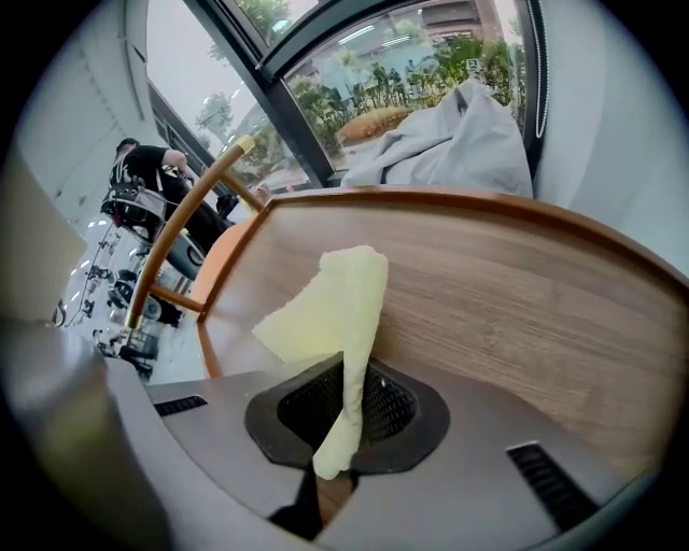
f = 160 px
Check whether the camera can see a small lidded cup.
no
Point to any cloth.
(327,312)
